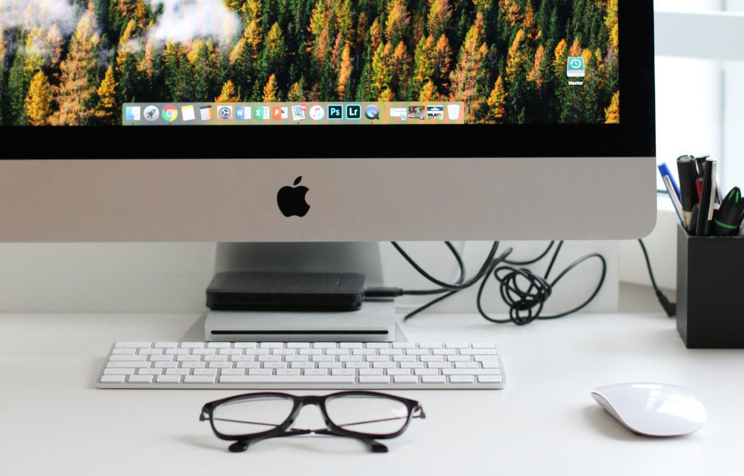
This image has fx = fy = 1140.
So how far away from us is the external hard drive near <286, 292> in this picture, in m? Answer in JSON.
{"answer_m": 0.861}

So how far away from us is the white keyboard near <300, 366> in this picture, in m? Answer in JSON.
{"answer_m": 0.777}

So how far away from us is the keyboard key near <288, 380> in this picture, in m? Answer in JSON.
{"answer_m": 0.762}

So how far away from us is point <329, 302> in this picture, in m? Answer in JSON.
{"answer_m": 0.862}

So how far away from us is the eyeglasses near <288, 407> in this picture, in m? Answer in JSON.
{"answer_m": 0.737}

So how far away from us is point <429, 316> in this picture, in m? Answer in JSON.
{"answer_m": 0.944}

